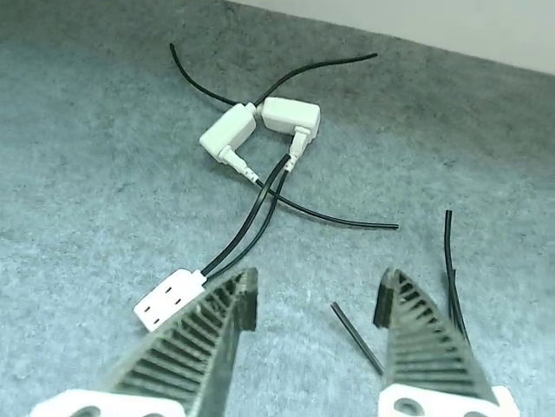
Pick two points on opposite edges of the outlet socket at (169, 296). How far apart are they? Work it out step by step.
True size ≈ 5.6 cm
Edge pixels: (140, 320), (199, 273)
Size in pixels = √((199 - 140)² + (320 - 273)²) = 75 px
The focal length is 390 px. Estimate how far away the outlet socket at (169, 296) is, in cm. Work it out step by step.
Depth = focal length · true size / size in pixels = 390 · 5.6 / 75 = 29.1 cm
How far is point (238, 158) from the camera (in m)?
0.339
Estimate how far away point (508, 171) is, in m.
0.348
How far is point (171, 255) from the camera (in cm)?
33.6
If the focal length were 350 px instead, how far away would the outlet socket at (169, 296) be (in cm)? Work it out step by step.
Depth = focal length · true size / size in pixels = 350 · 5.6 / 75 = 26.1 cm
